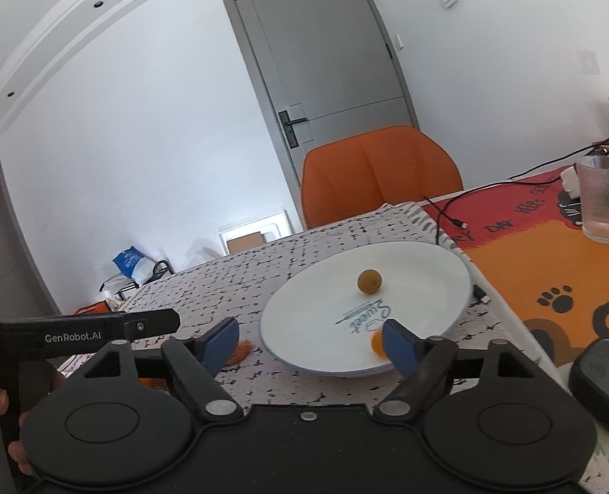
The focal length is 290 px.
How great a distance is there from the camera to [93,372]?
6.5cm

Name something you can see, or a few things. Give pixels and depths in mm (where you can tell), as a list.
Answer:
- orange segment (243, 349)
- plate (300, 308): 323 mm
- small orange fruit (378, 345)
- brownish fruit (369, 282): 315 mm
- orange-red mat (538, 260): 268 mm

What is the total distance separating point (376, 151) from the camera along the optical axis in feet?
2.80

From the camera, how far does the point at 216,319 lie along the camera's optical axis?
1.286 ft

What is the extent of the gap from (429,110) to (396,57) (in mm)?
436

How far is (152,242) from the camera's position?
196.3cm

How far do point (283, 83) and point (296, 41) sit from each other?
29.1 cm

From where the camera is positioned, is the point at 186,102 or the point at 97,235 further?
the point at 97,235

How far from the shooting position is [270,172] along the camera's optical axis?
1782 millimetres

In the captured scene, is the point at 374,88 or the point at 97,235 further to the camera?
the point at 97,235

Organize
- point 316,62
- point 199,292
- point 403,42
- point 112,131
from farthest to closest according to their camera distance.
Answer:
1. point 112,131
2. point 316,62
3. point 403,42
4. point 199,292

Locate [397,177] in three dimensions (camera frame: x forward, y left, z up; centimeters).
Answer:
(83.8, -27.8, 20.9)

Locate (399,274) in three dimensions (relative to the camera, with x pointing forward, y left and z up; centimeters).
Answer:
(32.2, -10.7, -3.1)

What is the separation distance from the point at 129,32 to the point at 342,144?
1903 mm

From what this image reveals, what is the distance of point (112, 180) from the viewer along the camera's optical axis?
5.879ft

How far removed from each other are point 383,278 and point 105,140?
86.53 inches

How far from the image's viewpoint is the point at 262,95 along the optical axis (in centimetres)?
160.4

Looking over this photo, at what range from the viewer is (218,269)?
58.7 cm
